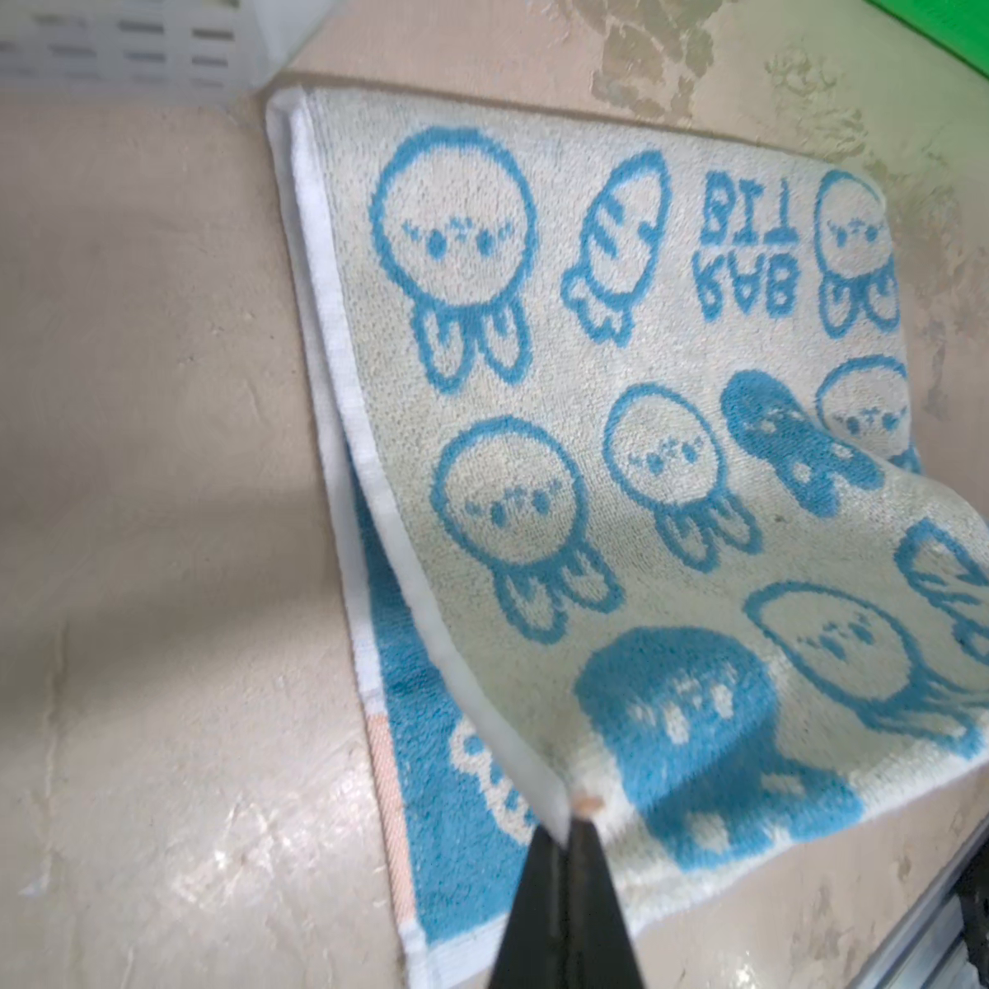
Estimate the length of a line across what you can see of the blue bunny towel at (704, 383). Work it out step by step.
Actual size ≈ 20.2 cm
Edge pixels: (653, 130), (799, 841)
Apparent size = √((799 − 653)² + (841 − 130)²) = 726 px
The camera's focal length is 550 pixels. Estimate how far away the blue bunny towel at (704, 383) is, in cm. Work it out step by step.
Depth = focal length × actual size / apparent size = 550 × 20.2 / 726 = 15.3 cm
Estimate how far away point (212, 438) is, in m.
0.139
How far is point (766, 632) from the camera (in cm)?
15.3
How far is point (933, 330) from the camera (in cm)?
31.9
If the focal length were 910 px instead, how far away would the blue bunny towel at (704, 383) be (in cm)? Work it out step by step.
Depth = focal length × actual size / apparent size = 910 × 20.2 / 726 = 25.3 cm
